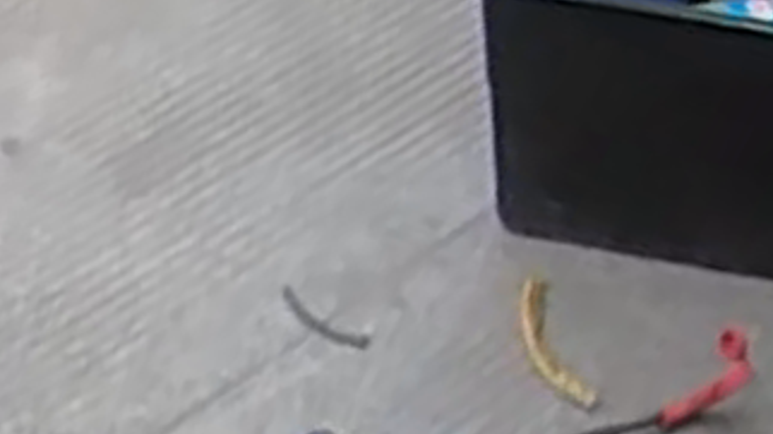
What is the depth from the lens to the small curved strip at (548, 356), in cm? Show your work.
Edges: (527, 278), (586, 411)
Real span parallel to the image plane ≈ 5.6 cm
Span in pixels = √((586 - 527)² + (411 - 278)²) = 145 px
Focal length ≈ 1690 px
Depth = focal length · real span / span in pixels = 1690 · 5.6 / 145 = 65.3 cm
